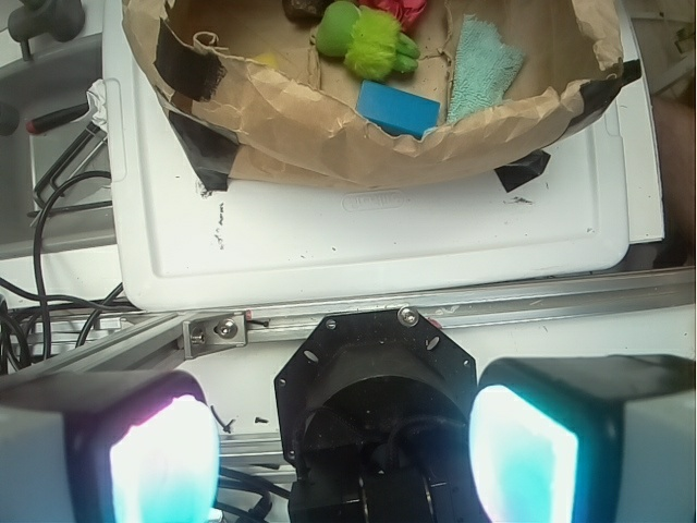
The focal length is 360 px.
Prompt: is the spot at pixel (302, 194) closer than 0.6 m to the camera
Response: yes

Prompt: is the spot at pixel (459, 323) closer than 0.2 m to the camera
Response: no

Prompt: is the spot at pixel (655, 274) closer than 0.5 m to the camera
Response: yes

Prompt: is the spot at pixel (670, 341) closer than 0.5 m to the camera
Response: yes

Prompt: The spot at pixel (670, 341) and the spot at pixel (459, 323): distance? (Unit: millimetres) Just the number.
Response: 193

